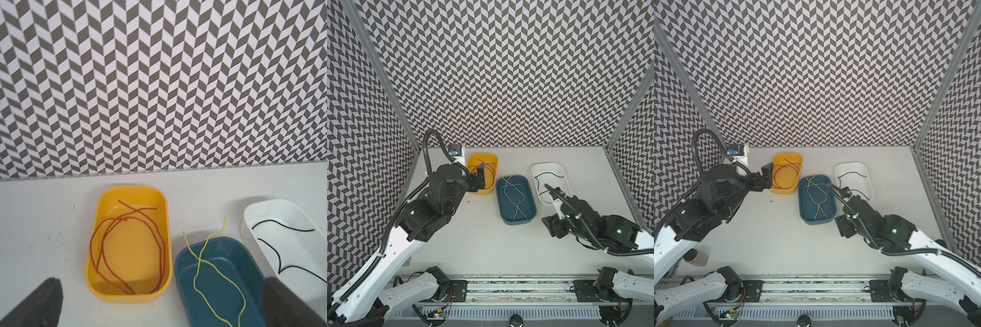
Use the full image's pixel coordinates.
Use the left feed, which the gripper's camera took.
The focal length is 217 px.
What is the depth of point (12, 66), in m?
0.474
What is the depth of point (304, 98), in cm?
62.9
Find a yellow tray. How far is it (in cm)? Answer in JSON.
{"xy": [126, 296], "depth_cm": 40.7}
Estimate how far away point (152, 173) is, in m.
0.717
